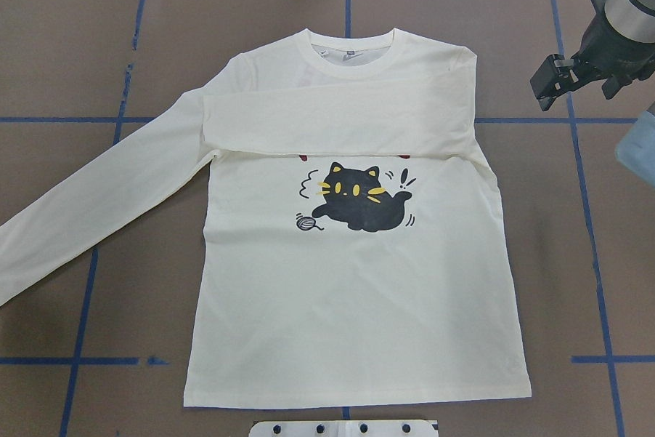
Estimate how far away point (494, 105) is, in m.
0.911
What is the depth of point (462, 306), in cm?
78.7
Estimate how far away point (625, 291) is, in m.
0.797
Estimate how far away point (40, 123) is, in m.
0.892
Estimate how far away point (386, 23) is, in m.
0.973
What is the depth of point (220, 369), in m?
0.745
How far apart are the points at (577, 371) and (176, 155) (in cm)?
72.4
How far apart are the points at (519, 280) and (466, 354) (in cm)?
14.4
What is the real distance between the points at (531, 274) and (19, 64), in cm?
97.5
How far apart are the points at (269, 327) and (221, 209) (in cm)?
20.8
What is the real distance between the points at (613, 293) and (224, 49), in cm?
78.8
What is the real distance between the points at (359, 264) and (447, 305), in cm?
15.1
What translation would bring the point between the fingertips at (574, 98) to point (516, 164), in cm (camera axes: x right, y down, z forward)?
-2.4, 8.4, 18.0
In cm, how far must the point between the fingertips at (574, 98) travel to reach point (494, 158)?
20.6
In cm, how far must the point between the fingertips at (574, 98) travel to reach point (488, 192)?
21.9
